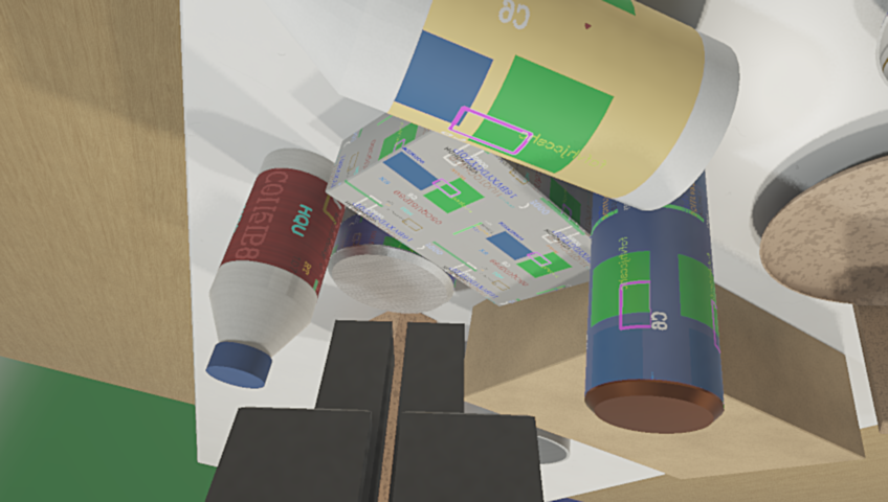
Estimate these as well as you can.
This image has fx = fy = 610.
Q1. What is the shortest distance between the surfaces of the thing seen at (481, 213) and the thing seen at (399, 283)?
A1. 8 mm.

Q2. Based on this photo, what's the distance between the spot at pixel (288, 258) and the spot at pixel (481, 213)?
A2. 102 mm.

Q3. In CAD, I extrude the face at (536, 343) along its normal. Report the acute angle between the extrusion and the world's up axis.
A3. 90 deg.

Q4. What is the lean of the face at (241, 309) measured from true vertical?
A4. 30 deg.

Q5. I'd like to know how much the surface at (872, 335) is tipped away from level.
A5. 90 deg.

